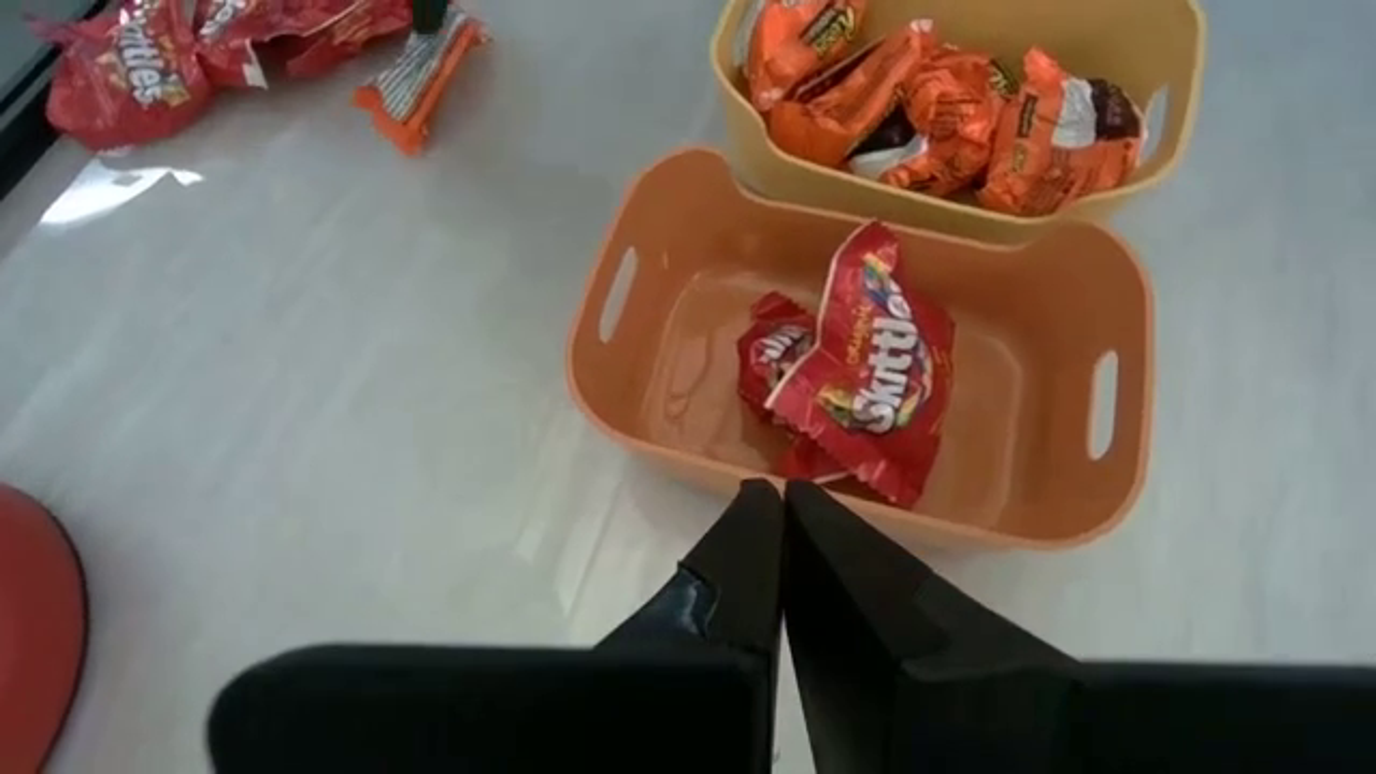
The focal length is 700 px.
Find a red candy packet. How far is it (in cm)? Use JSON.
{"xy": [863, 394], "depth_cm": 20.6}
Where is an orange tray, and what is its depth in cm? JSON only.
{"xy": [710, 246], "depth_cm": 25.0}
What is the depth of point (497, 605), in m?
0.227
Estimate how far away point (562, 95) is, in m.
0.313
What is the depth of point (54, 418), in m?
0.262
